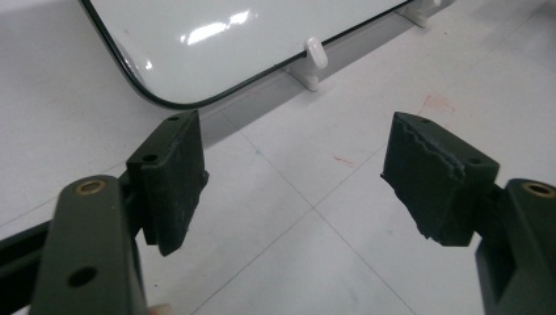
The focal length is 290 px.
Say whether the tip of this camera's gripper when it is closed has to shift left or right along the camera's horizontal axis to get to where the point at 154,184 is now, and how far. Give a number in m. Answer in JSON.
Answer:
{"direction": "left", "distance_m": 0.038}

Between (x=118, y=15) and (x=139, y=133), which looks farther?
(x=139, y=133)

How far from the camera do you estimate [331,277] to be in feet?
0.490

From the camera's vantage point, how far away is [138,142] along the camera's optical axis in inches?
6.93

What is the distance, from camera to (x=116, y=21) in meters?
0.139

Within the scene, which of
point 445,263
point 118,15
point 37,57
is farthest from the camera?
point 37,57

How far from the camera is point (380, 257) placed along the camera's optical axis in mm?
159

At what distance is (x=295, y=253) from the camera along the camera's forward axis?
0.153 meters

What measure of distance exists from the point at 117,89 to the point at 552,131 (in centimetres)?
35.2

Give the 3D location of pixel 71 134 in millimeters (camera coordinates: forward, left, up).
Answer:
(172, 126, 14)

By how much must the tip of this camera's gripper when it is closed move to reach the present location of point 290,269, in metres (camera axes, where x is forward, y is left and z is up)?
(0.041, -0.002, -0.063)

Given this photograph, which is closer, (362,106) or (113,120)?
(113,120)

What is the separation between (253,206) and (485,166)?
0.117m

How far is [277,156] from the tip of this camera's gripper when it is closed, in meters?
0.079

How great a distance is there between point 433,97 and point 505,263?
0.209 meters

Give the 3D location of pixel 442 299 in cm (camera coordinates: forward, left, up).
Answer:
(15.2, -8.8, -7.6)

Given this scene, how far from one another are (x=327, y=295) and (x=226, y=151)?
102mm

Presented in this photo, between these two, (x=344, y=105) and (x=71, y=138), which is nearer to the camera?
(x=71, y=138)

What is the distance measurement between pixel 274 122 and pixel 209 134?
0.046 metres

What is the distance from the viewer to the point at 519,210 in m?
0.065

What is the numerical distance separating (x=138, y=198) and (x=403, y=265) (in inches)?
5.65

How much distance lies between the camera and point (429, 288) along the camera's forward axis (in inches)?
6.06

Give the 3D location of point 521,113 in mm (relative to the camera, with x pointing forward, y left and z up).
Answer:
(250, -216, 39)

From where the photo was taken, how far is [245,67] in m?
0.175

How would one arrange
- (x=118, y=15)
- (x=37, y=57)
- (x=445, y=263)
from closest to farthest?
1. (x=118, y=15)
2. (x=445, y=263)
3. (x=37, y=57)

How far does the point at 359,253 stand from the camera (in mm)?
159

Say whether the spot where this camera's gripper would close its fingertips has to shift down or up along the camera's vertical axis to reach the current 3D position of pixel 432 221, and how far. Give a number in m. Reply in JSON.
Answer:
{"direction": "down", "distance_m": 0.024}
